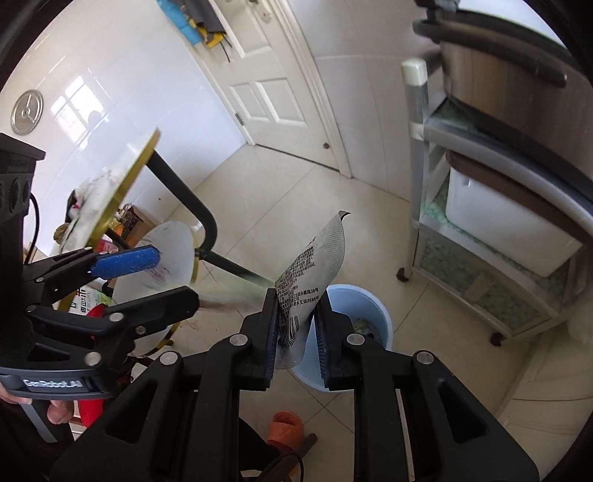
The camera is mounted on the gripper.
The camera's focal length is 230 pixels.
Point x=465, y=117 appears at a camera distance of 21.0 cm.
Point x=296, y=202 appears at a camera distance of 103.8 cm.
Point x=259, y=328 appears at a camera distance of 8.5 cm.
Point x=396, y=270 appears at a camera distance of 70.5 cm.
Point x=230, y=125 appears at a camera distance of 140.5 cm.
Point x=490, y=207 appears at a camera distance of 25.9 cm.
